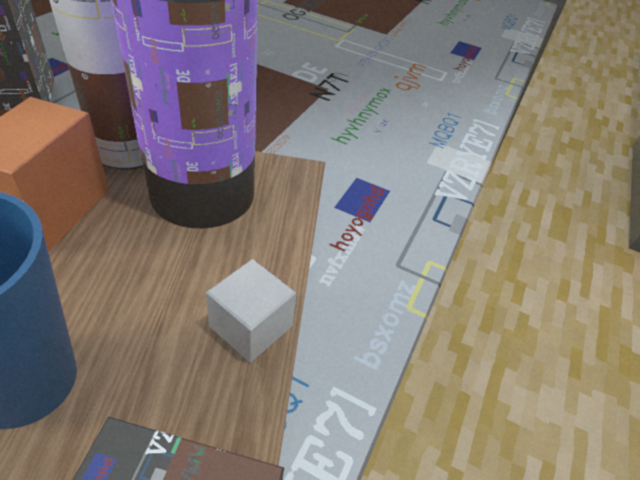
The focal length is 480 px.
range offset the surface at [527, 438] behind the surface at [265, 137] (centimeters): 54.3
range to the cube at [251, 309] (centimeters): 25.1
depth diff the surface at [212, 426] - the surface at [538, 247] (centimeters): -111.5
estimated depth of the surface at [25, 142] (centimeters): 27.7
